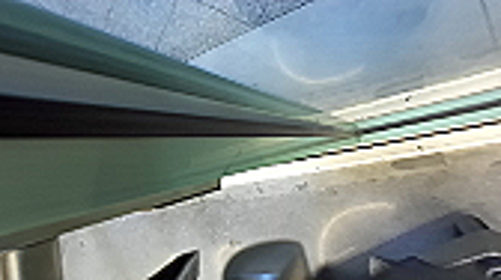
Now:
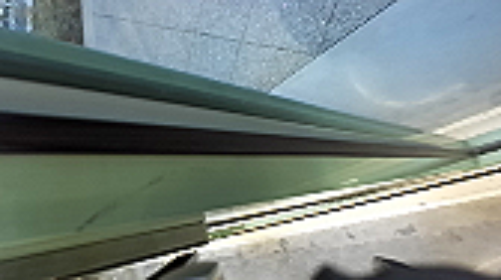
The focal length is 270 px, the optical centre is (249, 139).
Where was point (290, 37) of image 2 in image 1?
[232, 2]
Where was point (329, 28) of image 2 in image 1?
[269, 2]
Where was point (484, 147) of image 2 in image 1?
[372, 127]
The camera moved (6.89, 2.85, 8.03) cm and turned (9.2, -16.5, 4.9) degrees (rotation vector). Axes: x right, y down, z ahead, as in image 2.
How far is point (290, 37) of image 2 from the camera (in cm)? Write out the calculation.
Same point in image 1: (232, 2)
Lens distortion: small
With the camera's turn undone = (232, 2) rotated by (-9.2, 16.5, -4.9) degrees = (300, 50)
Parallax in y = 50 - 37 = 13 px
Pixels from centre = 50 - 139 = -89 px
Depth = (focal length * move down - pixels from centre * move ahead) / parallax = (270 * 2.85 - (-89) * 8.03) / 13 = (769.5 - (-714.67)) / 13 = 1484.17 / 13 = 114.2 cm
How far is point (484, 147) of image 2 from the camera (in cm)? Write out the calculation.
Same point in image 1: (372, 127)
Lens distortion: small
With the camera's turn undone = (372, 127) rotated by (-9.2, 16.5, -4.9) degrees = (484, 156)
Parallax in y = 156 - 147 = 9 px, too small to triangulate
Depth by eye: about 72.2 cm
